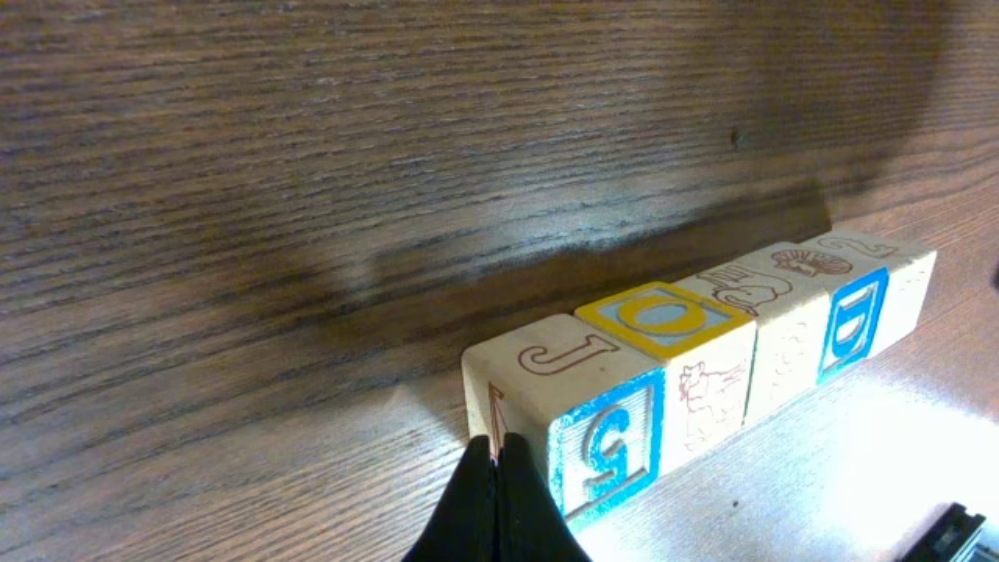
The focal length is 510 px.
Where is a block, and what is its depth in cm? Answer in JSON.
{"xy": [692, 333], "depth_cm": 10.8}
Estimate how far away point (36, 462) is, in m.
0.07
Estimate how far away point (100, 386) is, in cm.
7.6
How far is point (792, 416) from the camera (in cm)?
20.9
